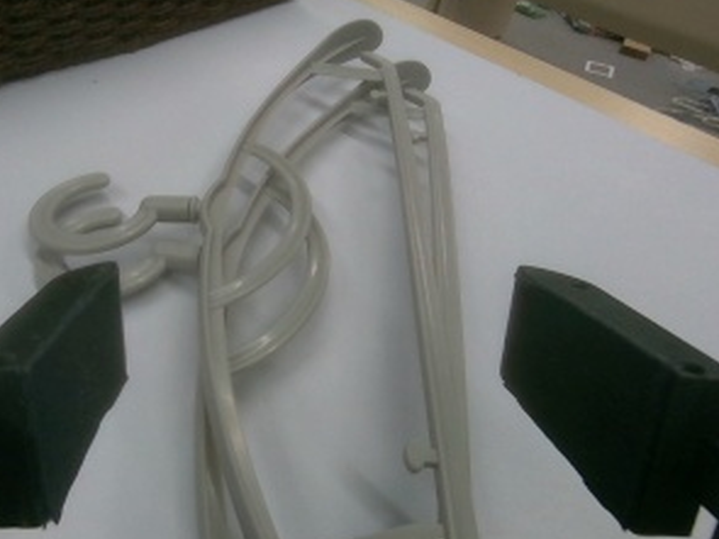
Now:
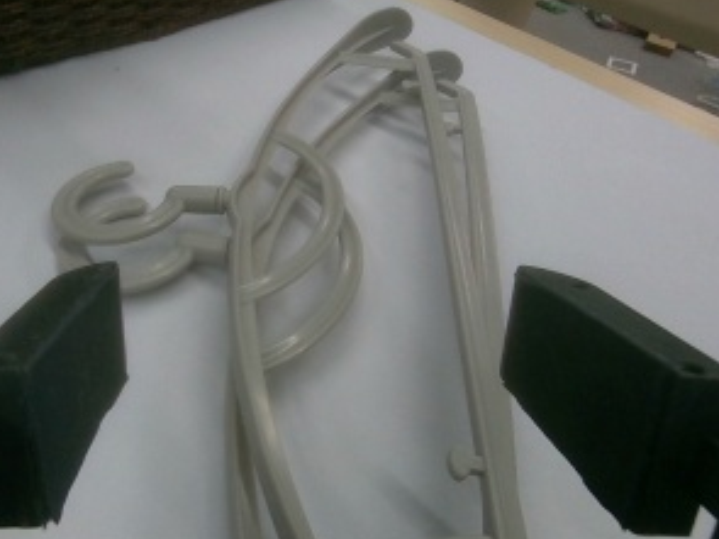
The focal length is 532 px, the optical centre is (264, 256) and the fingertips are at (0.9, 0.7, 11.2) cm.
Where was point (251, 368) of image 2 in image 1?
[218, 371]
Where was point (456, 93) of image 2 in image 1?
[423, 102]
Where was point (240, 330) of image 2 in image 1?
[208, 335]
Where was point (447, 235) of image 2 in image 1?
[409, 239]
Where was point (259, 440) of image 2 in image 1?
[225, 440]
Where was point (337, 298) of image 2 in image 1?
[305, 301]
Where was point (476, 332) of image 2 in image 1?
[434, 332]
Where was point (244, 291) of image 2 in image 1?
[213, 297]
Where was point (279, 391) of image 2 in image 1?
[247, 392]
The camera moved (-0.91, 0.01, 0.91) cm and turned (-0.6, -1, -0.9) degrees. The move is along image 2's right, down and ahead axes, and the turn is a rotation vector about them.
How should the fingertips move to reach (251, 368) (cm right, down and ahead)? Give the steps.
Match in image 1: (218, 371)
Lens distortion: small
With the camera's turn undone = (218, 371) rotated by (0.6, 1, 0.9) degrees = (226, 364)
Disparity in x = 226 - 251 = -25 px
Pixels from centre = 226 - 264 = -38 px
Depth = (focal length * move right - pixels from centre * move ahead) / disparity = (532 * (-0.91) - (-38) * 0.91) / (-25) = (-484.12 - (-34.58)) / (-25) = -449.54 / (-25) = 18.0 cm
Right of the camera = (x - centre x) * depth / focal length = (251 - 264) * 18.0 / 532 = -0.4 cm
Down from the camera = (y - centre y) * depth / focal length = (368 - 256) * 18.0 / 532 = 3.8 cm
Offset = (right, down, depth) - fingertips = (-0.4, 3.8, 18.0) - (0.9, 0.7, 11.2) = (-1.3, 3.1, 6.8) cm
Is that point where the fingertips would close? no
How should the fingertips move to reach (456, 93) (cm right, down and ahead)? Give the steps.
Match in image 1: (423, 102)
Lens distortion: small
With the camera's turn undone = (423, 102) rotated by (0.6, 1, 0.9) degrees = (436, 98)
Disparity in x = 436 - 456 = -20 px
Pixels from centre = 436 - 264 = 172 px
Depth = (focal length * move right - pixels from centre * move ahead) / disparity = (532 * (-0.91) - 172 * 0.91) / (-20) = (-484.12 - 156.52) / (-20) = -640.64 / (-20) = 32.0 cm
Right of the camera = (x - centre x) * depth / focal length = (456 - 264) * 32.0 / 532 = 11.5 cm
Down from the camera = (y - centre y) * depth / focal length = (93 - 256) * 32.0 / 532 = -9.8 cm
Offset = (right, down, depth) - fingertips = (11.5, -9.8, 32.0) - (0.9, 0.7, 11.2) = (10.6, -10.5, 20.8) cm
Is that point where the fingertips would close? no
